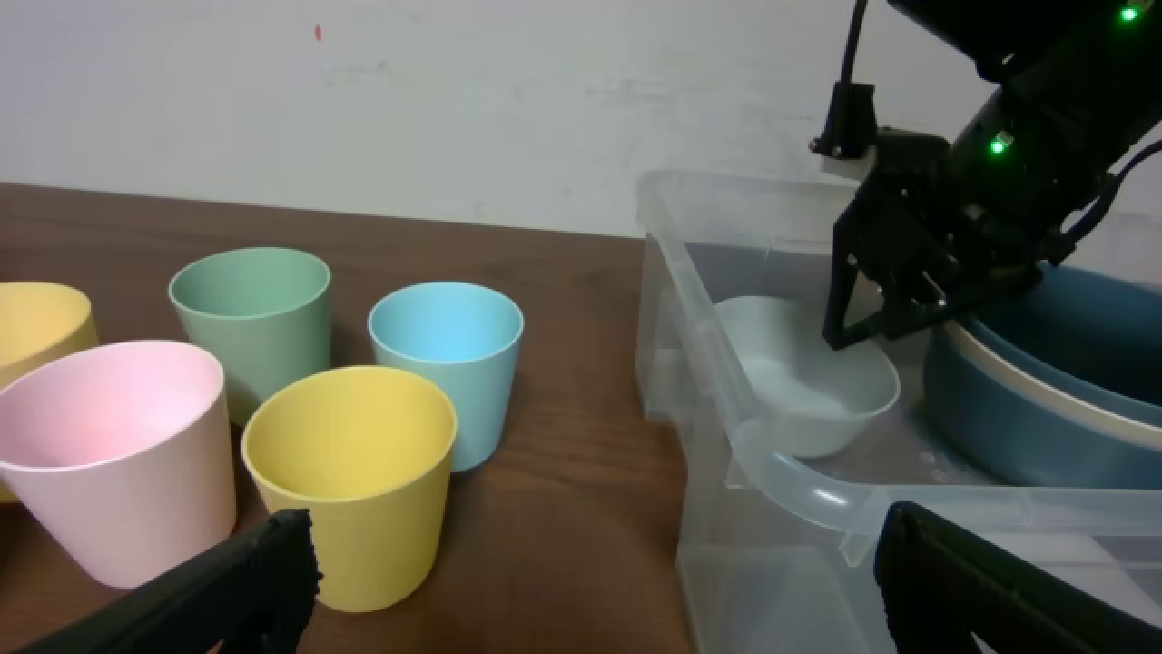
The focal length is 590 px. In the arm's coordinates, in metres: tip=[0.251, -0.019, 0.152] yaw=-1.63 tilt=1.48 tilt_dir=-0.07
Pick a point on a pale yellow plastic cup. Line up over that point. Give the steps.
Pale yellow plastic cup: at (37, 327)
Going straight down, the gripper lands: below the image
Error right in the image ≈ -0.249 m
Error up in the image ≈ 0.172 m
Image right, in the arm's axes = (cos(yaw), sin(yaw)) = (cos(-1.63), sin(-1.63)) = (-0.059, -0.998)
Image up, in the arm's axes = (-sin(yaw), cos(yaw)) = (0.998, -0.059)
Move = error right × image right + error up × image up = -0.249 × (-0.059, -0.998) + 0.172 × (0.998, -0.059) = (0.186, 0.238) m
Goal = tip + move = (0.251, -0.019) + (0.186, 0.238) = (0.437, 0.219) m
Distance to move = √(0.186² + 0.238²) = 0.302 m
Lined up before moving (within 0.02 m)? 0.302 ≥ 0.02, so no
